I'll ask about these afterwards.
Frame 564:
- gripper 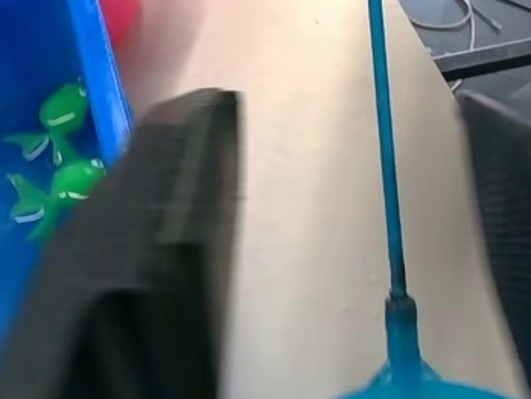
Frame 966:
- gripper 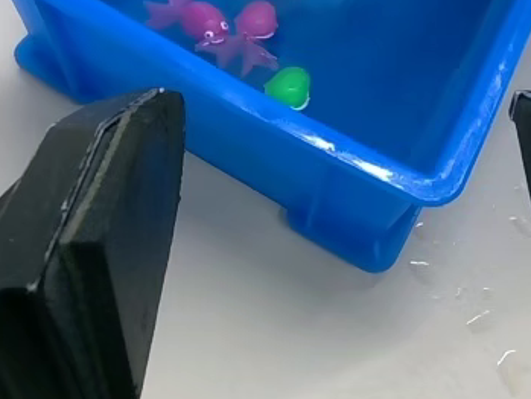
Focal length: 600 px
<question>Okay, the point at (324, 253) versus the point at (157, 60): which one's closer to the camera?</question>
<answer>point at (157, 60)</answer>
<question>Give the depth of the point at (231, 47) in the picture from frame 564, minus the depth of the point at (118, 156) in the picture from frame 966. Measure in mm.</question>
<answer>242</answer>
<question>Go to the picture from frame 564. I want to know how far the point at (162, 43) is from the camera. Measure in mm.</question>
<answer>312</answer>
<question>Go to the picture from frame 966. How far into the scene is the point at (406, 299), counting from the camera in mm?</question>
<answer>245</answer>
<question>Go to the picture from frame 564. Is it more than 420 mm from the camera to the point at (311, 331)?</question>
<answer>No</answer>
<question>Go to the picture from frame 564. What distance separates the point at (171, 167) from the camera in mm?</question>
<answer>67</answer>
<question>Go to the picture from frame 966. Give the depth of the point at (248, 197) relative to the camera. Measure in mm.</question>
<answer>255</answer>
